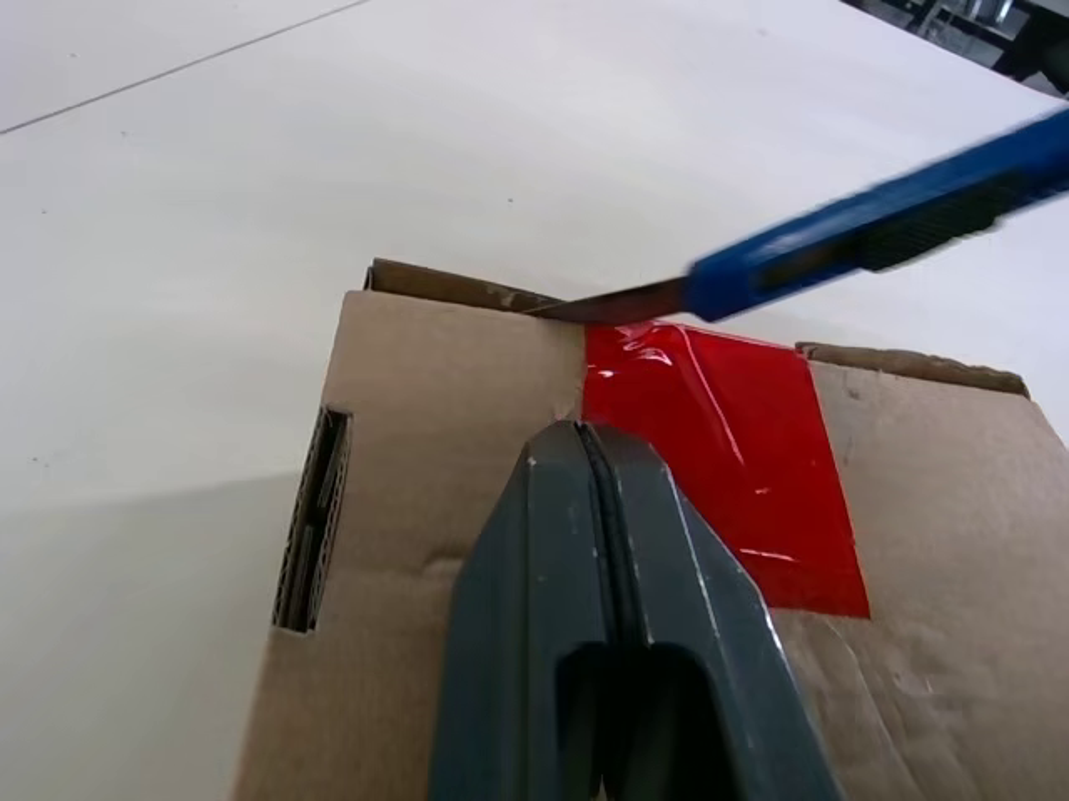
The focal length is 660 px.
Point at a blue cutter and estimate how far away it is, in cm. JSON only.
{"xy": [911, 216], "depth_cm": 9.5}
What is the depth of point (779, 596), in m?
0.099
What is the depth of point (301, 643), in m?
0.079
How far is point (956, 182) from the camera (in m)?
0.092
